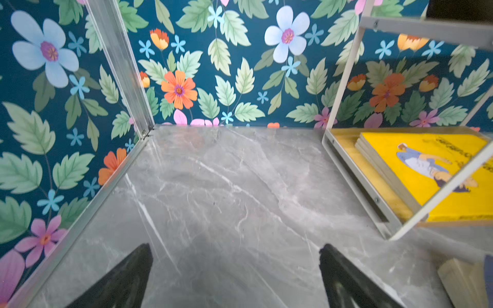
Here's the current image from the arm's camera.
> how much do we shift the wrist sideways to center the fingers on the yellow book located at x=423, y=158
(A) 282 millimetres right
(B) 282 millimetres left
A
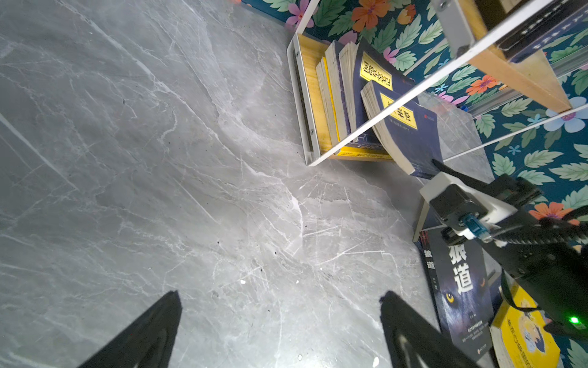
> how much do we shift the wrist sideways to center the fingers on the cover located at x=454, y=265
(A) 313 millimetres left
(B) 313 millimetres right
B
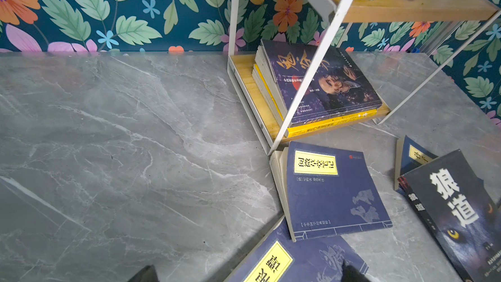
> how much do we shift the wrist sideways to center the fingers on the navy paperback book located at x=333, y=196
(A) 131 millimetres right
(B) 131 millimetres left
A
